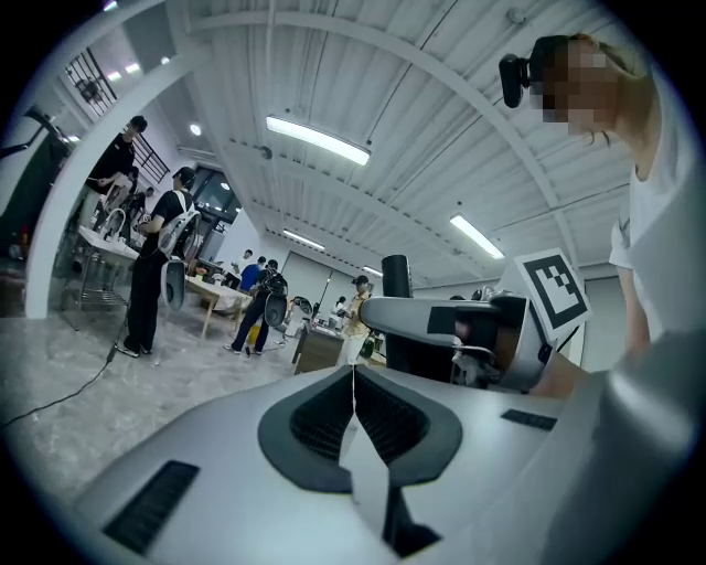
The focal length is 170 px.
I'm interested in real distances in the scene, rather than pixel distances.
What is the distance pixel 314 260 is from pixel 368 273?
167.9 cm

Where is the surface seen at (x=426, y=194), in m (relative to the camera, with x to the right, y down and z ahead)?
(1.038, -1.257, 2.036)

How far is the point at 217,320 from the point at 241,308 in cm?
98.0

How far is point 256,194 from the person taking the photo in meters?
3.329

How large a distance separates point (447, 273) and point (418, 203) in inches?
101.61

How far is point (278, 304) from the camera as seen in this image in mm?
2156

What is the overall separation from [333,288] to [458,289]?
3523 millimetres

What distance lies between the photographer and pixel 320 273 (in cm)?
490.7

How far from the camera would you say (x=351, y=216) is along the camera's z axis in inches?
127.58

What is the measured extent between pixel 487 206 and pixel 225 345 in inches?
160.97

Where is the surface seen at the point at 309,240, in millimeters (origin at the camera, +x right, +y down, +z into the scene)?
(-1134, -1219, 4336)

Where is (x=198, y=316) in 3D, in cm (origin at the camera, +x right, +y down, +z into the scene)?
(-297.0, 60.1, 252.9)

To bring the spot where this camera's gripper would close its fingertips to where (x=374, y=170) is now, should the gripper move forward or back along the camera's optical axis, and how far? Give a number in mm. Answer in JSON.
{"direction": "forward", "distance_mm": 1848}

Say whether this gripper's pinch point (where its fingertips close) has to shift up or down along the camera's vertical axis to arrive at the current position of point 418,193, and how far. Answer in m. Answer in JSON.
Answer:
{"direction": "up", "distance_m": 1.340}

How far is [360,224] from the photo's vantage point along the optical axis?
3416 millimetres

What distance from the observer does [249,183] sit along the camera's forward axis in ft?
9.665

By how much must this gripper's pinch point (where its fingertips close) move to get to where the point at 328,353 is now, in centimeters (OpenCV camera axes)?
(-29.9, 80.4, 187.6)

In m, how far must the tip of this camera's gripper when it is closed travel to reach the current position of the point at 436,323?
0.056

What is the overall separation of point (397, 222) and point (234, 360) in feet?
10.215

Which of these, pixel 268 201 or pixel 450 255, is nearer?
pixel 450 255

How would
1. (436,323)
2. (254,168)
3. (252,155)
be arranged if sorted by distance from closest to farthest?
1. (436,323)
2. (252,155)
3. (254,168)

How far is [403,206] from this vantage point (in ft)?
8.072

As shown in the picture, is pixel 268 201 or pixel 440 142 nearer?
pixel 440 142

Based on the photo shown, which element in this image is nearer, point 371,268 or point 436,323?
point 436,323

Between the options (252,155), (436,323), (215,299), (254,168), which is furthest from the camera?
(254,168)

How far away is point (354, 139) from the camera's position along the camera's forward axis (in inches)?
62.01

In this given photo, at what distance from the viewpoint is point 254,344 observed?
252.8 centimetres
